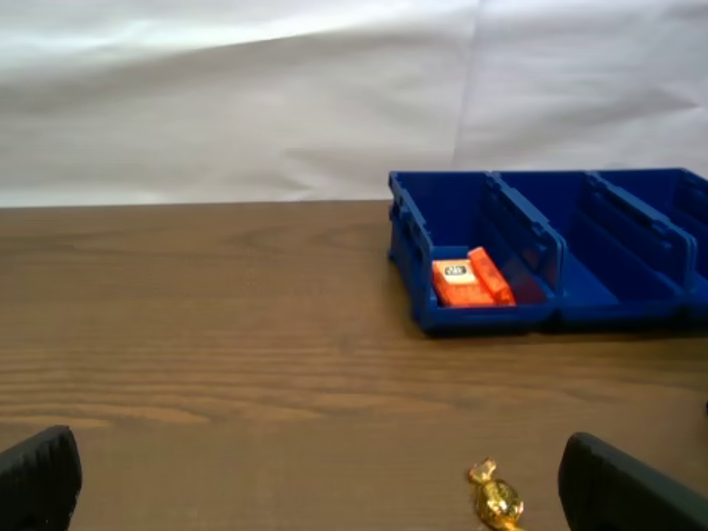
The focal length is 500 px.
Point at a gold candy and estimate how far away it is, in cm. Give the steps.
Position in the image: (499, 507)
Edge pixels: (477, 512), (522, 502)
Size in pixels = √((522 - 477)² + (512 - 502)²) = 46 px
True size ≈ 2.4 cm
Distance from the camera = focal length × true size / size in pixels = 500 × 2.4 / 46 = 26.1 cm
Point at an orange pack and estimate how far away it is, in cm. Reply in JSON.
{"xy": [485, 270], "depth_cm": 40.3}
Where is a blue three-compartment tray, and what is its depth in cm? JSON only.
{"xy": [633, 245], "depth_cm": 41.2}
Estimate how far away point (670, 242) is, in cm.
37.4
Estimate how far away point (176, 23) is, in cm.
52.4
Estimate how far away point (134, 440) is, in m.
0.31
